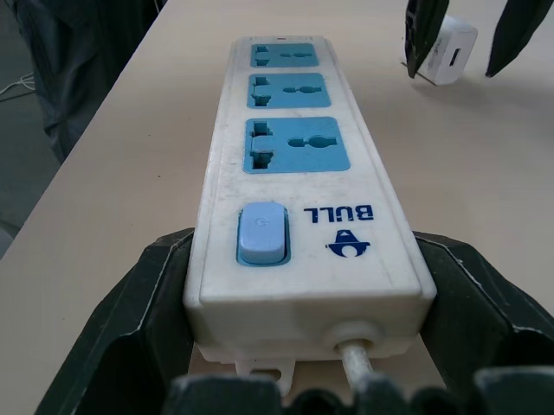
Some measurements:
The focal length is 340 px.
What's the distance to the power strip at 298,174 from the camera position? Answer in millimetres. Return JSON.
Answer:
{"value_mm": 97}
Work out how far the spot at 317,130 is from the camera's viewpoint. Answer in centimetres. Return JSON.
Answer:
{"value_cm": 11.4}
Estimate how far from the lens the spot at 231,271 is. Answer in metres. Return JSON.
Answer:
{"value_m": 0.073}
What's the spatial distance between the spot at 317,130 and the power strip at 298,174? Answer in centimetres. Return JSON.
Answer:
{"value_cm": 2.5}
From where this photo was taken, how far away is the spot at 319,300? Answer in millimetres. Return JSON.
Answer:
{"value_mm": 69}
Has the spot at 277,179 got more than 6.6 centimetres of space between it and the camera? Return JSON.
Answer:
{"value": true}
